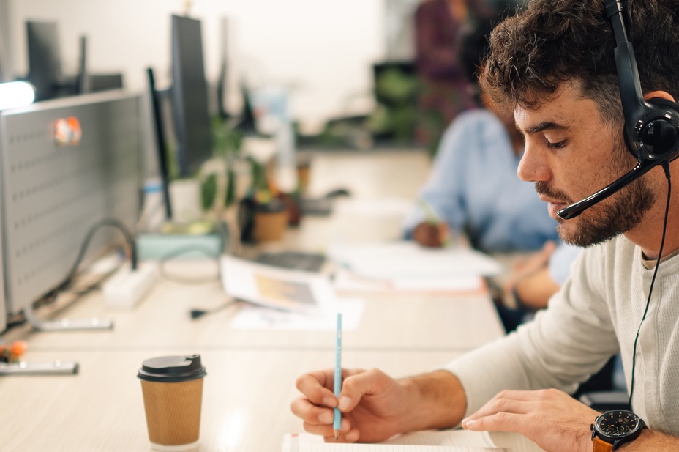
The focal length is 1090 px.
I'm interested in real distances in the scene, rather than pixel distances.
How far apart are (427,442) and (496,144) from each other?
182cm

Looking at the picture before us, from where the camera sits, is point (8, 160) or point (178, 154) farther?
point (178, 154)

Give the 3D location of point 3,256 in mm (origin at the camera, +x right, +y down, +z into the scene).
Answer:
(-557, 53, 1848)

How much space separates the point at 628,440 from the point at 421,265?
4.61ft

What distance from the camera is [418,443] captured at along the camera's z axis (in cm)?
133

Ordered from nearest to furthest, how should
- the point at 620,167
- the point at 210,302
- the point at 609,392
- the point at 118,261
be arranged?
1. the point at 620,167
2. the point at 609,392
3. the point at 210,302
4. the point at 118,261

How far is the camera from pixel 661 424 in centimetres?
122

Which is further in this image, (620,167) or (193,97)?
(193,97)

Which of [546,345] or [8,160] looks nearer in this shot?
[546,345]

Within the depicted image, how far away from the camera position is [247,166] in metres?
3.41

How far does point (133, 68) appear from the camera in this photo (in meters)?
7.38

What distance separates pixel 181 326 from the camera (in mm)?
1996

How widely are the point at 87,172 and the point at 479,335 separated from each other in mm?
994

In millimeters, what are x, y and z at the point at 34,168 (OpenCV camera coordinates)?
(-550, -101, 2022)

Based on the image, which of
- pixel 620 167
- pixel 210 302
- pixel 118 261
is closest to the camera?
pixel 620 167

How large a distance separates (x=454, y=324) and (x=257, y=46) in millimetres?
5737

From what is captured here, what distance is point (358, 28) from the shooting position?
296 inches

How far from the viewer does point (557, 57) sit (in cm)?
117

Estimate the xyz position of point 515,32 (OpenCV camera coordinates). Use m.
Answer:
(0.19, -0.21, 1.21)

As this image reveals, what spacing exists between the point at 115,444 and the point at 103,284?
1.03m

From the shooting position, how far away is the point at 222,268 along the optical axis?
227 cm

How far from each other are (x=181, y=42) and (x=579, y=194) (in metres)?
1.53

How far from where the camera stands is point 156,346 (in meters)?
1.85
